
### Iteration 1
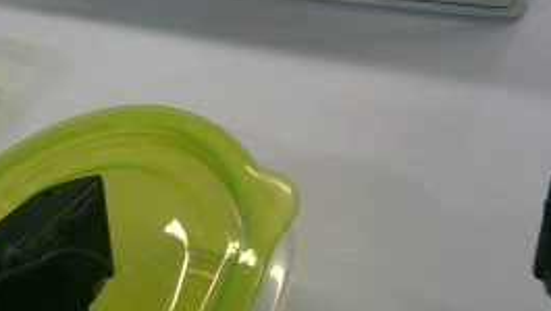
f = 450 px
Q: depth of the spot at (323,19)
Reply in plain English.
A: That's 0.235 metres.

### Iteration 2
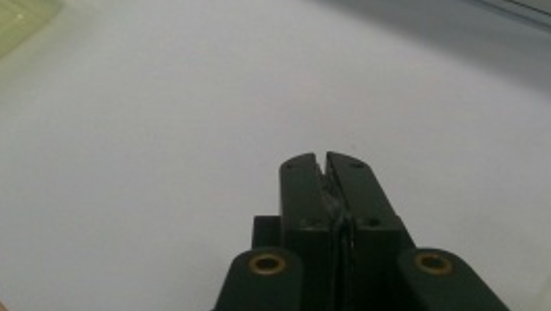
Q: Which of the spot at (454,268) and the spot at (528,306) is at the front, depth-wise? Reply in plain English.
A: The spot at (454,268), I think.
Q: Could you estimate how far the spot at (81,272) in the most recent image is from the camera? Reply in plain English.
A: Looks like 0.185 metres.
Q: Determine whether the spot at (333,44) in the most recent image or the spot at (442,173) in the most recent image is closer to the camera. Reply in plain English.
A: I'd say the spot at (442,173) in the most recent image.

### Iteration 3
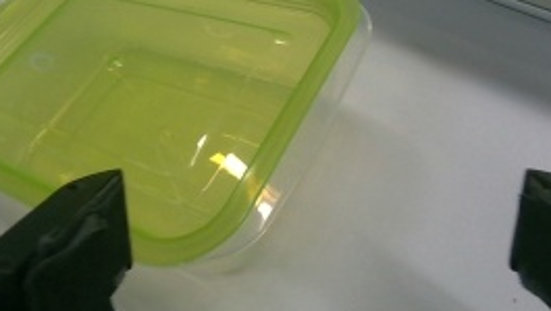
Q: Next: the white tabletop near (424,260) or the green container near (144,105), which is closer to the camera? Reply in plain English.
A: The closer one is the white tabletop.

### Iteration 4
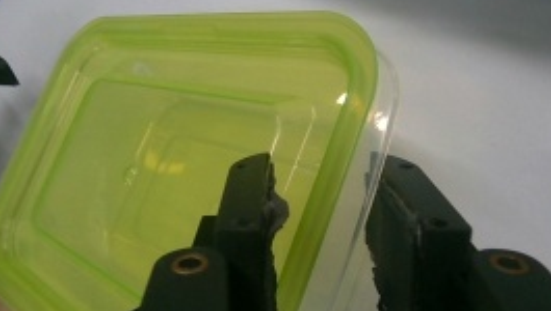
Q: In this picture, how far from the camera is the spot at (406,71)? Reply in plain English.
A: The depth is 0.154 metres.
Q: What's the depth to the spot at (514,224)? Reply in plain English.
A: 0.120 metres, roughly.
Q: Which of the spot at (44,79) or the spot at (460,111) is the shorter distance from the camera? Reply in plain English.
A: The spot at (460,111) is nearer the lens.
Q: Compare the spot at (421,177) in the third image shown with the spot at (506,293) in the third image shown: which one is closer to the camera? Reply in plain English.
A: The spot at (506,293) in the third image shown is nearer.

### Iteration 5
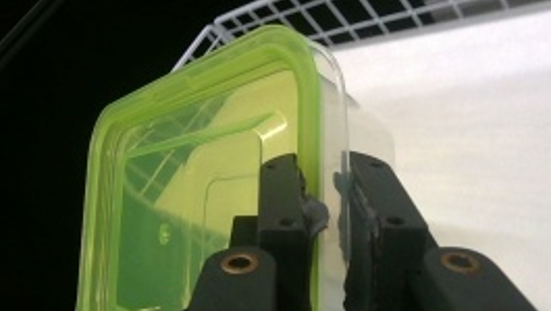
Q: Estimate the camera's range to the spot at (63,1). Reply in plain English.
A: Close to 1.077 metres.

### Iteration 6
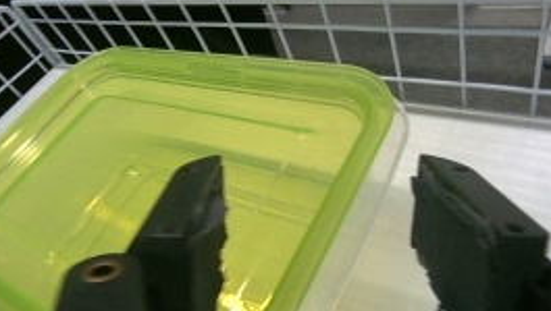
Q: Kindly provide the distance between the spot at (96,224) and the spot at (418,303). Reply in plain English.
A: About 0.115 metres, straight-line.
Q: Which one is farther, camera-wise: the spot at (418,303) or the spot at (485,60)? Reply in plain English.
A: Probably the spot at (485,60).
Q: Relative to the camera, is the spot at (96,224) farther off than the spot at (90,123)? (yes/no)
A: No
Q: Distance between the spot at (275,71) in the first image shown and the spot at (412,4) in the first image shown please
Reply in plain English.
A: About 0.072 metres.
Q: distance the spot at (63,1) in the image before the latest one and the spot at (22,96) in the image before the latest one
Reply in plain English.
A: roughly 0.247 metres
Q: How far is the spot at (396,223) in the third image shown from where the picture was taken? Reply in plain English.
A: I'd say 0.154 metres.
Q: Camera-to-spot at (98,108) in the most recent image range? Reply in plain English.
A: 0.195 metres.
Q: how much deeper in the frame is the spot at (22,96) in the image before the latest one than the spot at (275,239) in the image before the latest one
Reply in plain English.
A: The gap is 0.961 metres.
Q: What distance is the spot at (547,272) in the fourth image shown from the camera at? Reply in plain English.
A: It's roughly 0.067 metres from the lens.
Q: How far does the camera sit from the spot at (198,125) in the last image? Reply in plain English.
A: It's 0.179 metres away.
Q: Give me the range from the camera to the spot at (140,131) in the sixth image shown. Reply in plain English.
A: 0.185 metres or so.
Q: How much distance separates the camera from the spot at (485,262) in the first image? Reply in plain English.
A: 0.140 metres from the camera.
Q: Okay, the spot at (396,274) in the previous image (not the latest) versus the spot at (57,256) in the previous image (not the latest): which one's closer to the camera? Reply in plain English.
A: It looks like the spot at (396,274) in the previous image (not the latest) is nearer.
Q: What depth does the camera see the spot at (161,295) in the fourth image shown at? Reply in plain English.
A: Maybe 0.064 metres.
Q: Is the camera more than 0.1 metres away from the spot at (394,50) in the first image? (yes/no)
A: Yes
